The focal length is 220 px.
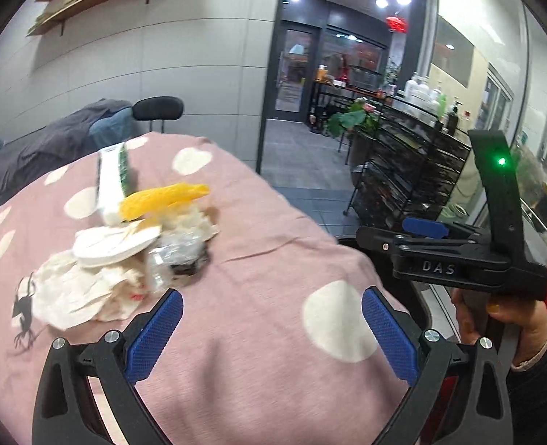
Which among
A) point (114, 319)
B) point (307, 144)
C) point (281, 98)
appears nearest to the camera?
point (114, 319)

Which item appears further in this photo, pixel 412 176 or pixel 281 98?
pixel 281 98

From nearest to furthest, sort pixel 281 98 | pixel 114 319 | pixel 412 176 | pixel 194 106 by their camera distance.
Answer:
1. pixel 114 319
2. pixel 412 176
3. pixel 194 106
4. pixel 281 98

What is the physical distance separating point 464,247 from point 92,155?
589 mm

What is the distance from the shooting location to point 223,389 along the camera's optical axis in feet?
0.355

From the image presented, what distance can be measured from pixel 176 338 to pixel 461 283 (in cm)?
19.6

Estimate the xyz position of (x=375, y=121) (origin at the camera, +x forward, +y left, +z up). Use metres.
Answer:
(1.879, -1.000, 1.004)

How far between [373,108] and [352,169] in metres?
0.782

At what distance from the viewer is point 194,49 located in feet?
2.930

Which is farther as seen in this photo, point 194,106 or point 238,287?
point 194,106

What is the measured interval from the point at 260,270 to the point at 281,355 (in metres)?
0.079

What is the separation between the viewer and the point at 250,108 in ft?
3.874

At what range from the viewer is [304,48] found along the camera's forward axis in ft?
10.789

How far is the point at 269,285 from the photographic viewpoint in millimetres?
178

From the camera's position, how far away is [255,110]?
119.3cm

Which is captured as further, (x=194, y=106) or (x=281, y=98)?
(x=281, y=98)

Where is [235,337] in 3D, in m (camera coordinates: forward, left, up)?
(0.139, 0.026, -0.079)

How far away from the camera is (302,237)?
0.220m

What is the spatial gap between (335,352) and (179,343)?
11.0 cm

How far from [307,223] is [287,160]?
241.7 centimetres

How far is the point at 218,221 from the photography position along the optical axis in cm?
25.8

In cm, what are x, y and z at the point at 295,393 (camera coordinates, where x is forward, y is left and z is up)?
(10.8, -1.3, -10.5)

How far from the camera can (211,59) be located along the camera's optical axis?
0.953 meters
